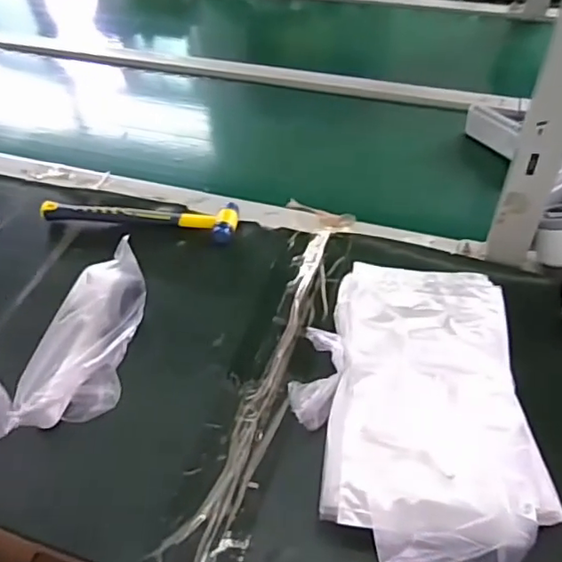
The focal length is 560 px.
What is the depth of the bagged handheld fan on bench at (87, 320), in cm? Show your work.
Edge pixels: (128, 234), (22, 426)
True size across the view ≈ 21.1 cm
Apparent size = √((128 − 22)² + (426 − 234)²) = 219 px
Depth = focal length × true size / apparent size = 560 × 21.1 / 219 = 54.0 cm
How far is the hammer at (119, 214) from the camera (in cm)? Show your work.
Edge pixels: (42, 217), (238, 221)
True size across the view ≈ 24.1 cm
Apparent size = √((238 − 42)² + (221 − 217)²) = 196 px
Depth = focal length × true size / apparent size = 560 × 24.1 / 196 = 68.9 cm
